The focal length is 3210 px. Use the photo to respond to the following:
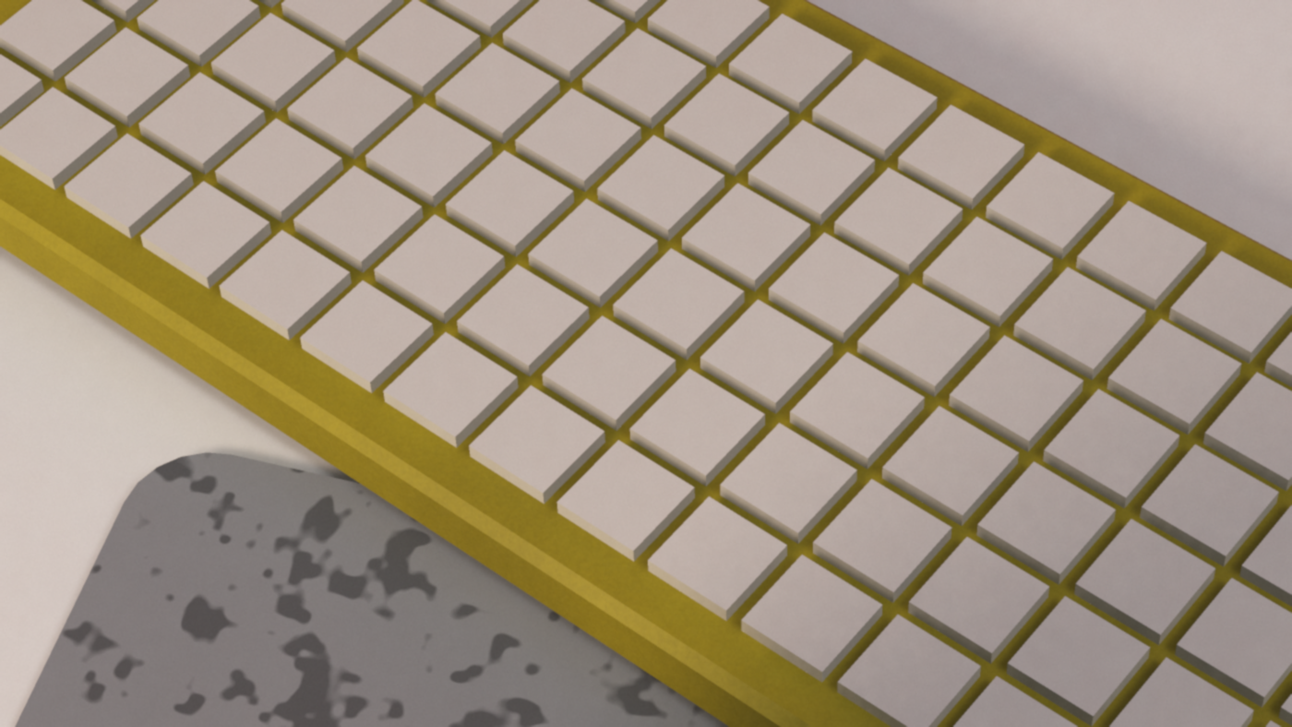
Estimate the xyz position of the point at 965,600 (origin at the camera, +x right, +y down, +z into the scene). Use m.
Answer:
(0.051, 0.038, 0.510)

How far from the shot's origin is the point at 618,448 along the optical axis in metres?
0.531

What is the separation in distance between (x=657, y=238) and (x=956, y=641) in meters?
0.098

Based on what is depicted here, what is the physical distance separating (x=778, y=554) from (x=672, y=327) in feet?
0.165

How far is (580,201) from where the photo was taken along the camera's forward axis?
0.569 m

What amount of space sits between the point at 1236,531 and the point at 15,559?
20.4 cm

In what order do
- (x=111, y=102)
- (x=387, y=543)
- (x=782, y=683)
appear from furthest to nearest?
(x=111, y=102), (x=387, y=543), (x=782, y=683)

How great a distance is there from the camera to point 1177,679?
0.500 meters

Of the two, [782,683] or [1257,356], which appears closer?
[782,683]

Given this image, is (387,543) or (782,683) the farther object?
(387,543)

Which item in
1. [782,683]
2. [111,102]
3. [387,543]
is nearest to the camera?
[782,683]

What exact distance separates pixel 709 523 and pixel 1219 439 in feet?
0.281

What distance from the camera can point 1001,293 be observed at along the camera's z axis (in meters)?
0.549

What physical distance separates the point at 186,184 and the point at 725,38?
0.102 metres

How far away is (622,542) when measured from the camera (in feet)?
1.704

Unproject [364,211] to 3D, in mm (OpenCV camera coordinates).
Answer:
(-49, -27, 565)

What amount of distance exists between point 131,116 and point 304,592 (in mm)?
102

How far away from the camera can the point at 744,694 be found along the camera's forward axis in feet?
1.658

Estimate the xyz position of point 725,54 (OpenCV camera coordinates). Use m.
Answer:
(0.015, -0.057, 0.589)

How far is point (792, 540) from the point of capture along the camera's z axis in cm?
52.2

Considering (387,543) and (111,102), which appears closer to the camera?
(387,543)

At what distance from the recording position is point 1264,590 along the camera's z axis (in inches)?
20.21

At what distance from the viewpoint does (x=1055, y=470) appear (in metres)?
0.529
